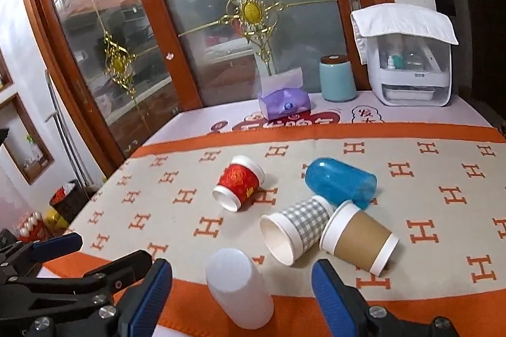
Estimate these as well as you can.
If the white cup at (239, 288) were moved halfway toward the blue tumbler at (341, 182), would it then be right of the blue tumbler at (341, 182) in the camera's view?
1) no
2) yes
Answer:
1)
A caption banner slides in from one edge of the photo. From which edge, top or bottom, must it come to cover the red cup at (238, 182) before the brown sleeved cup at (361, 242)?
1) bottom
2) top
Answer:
2)
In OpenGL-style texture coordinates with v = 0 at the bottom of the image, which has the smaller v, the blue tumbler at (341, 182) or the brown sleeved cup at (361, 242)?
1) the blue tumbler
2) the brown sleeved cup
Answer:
2)
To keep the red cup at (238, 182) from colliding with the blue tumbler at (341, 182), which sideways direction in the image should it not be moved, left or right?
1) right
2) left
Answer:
1)
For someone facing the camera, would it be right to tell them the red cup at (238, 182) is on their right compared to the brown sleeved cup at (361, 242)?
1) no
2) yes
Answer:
2)
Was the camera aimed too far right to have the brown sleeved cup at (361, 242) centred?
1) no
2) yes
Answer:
1)
